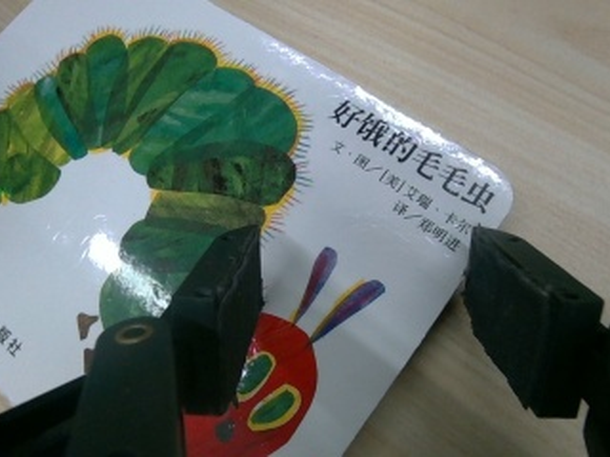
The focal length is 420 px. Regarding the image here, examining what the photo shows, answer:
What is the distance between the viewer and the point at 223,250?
0.086 m

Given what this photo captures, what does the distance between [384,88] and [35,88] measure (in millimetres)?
128

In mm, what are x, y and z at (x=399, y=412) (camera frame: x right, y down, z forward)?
(25, 48, 107)

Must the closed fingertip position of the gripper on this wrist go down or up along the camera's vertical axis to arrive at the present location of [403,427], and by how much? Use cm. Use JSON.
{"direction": "down", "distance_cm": 4.5}

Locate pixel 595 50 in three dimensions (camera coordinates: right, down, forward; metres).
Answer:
(0.092, -0.056, 0.124)

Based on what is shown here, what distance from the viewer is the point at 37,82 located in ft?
0.520

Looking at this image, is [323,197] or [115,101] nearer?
[323,197]

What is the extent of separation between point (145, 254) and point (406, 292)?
0.268 feet

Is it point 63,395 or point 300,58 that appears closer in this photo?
point 63,395

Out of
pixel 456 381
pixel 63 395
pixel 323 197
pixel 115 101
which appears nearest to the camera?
pixel 63 395

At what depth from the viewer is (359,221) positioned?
0.124m

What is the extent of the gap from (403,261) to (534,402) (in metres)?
0.055

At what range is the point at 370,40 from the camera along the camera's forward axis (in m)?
0.142

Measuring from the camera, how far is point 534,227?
0.371 feet

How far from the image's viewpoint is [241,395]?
0.380ft

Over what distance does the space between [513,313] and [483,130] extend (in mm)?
71

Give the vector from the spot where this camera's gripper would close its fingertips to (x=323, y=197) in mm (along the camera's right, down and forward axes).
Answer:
(-9, -16, 17)

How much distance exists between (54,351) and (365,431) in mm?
97

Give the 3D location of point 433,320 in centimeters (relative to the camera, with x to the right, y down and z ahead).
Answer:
(3.5, 2.5, 11.2)

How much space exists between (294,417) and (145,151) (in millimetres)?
98

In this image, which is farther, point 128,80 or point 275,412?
point 128,80

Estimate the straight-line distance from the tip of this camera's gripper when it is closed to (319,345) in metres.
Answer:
0.029

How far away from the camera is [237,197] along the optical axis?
13.3 centimetres

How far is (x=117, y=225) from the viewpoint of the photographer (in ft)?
0.455

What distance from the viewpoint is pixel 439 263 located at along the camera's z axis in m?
0.116

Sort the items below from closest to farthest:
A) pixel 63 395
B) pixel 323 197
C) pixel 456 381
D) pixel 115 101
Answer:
1. pixel 63 395
2. pixel 456 381
3. pixel 323 197
4. pixel 115 101

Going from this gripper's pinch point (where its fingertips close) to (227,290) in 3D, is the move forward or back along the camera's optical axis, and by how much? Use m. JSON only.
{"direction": "back", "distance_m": 0.039}
